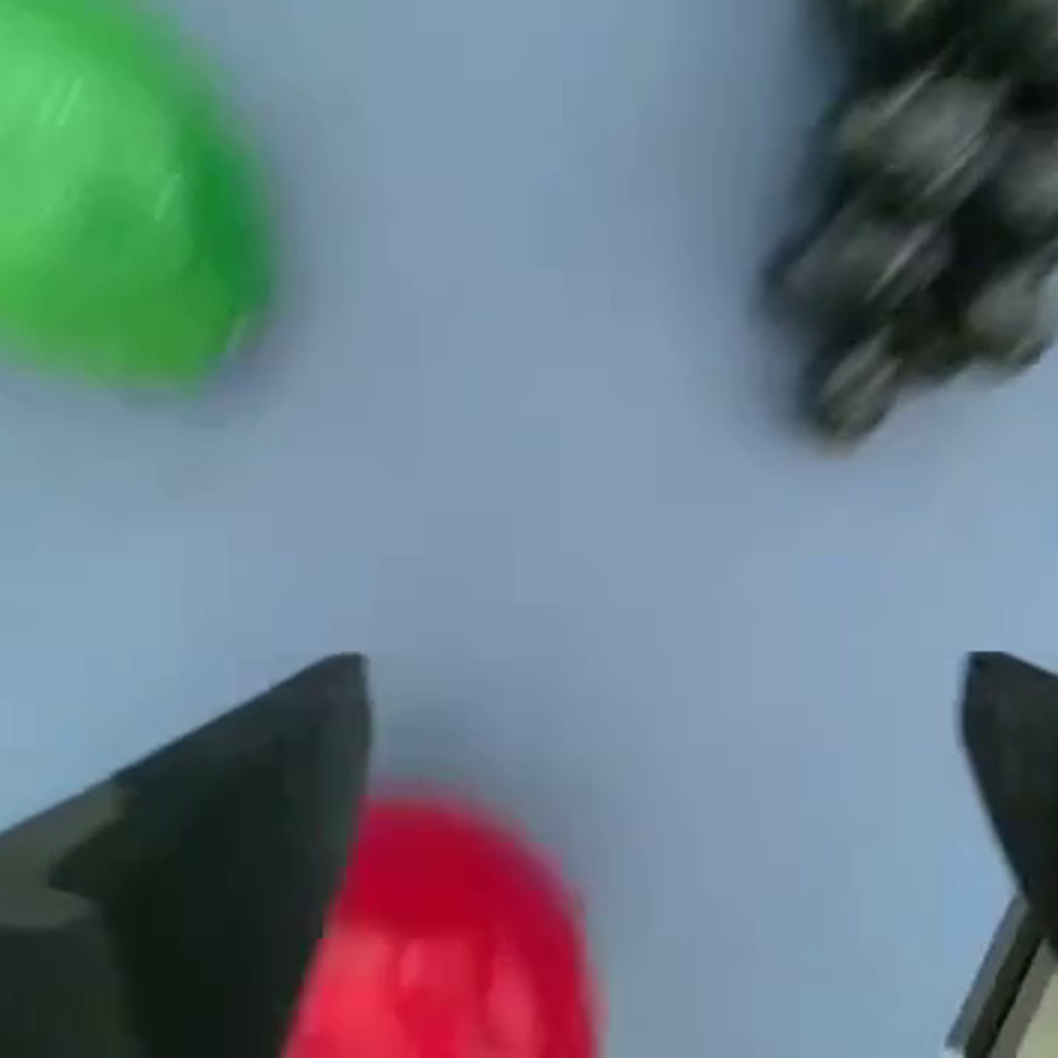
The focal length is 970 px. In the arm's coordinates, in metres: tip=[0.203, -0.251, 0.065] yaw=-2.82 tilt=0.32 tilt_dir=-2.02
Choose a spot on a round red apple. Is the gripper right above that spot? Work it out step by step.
Round red apple: pixel (443, 939)
Going straight down, the gripper lands at: (525, 579)
Gap right in the image ~ -0.022 m
Gap up in the image ~ -0.045 m
Image right, in the arm's axes = (cos(yaw), sin(yaw)) = (cos(-2.82), sin(-2.82)) = (-0.949, -0.316)
Image up, in the arm's axes = (-sin(yaw), cos(yaw)) = (0.316, -0.949)
Move = gap right * image right + gap up * image up = -0.022 * (-0.949, -0.316) + (-0.045) * (0.316, -0.949) = (0.007, 0.050) m
Target = tip + move = (0.203, -0.251) + (0.007, 0.050) = (0.210, -0.201) m
Length of the move = sqrt(0.007**2 + 0.050**2) = 0.050 m
Lined up (within 0.02 m)? 0.050 >= 0.02, so no
